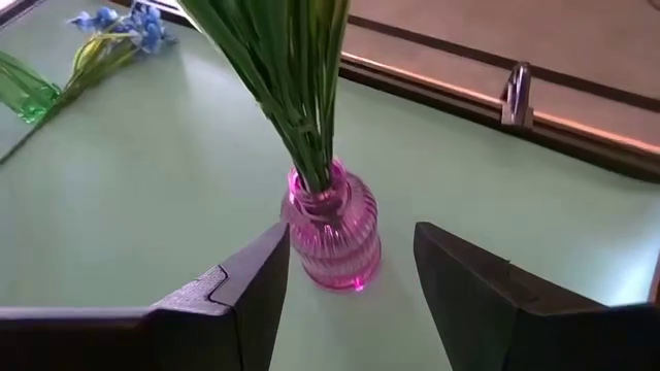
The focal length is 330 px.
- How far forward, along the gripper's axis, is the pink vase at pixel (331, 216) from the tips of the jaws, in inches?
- around 2.6 inches
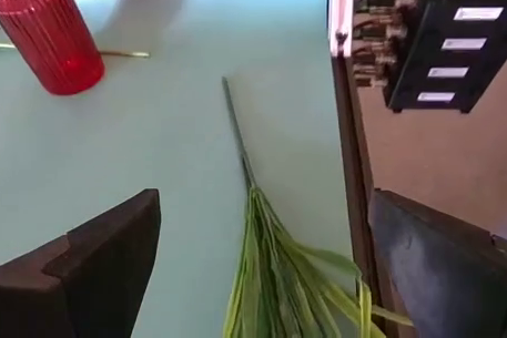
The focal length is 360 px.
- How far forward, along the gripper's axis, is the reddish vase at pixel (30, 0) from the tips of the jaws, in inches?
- around 7.0 inches
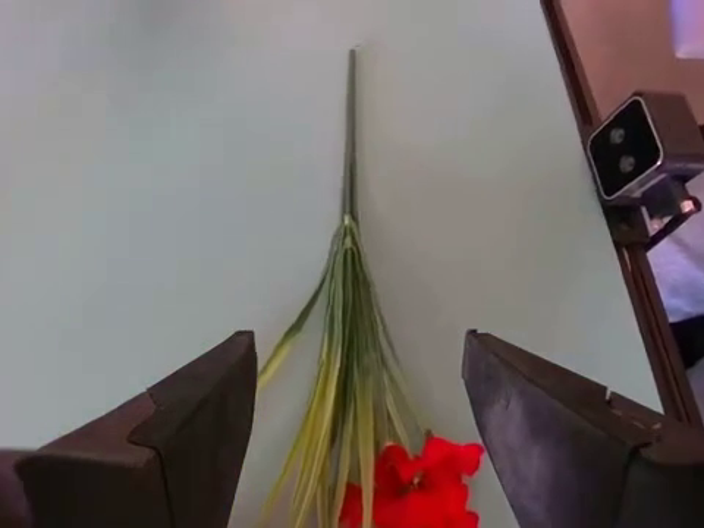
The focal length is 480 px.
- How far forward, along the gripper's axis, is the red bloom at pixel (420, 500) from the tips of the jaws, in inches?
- around 1.7 inches
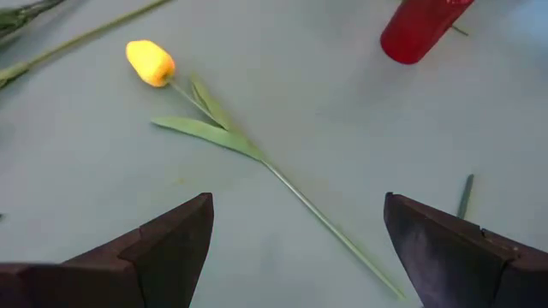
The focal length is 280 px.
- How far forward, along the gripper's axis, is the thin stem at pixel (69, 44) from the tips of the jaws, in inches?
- around 7.7 inches
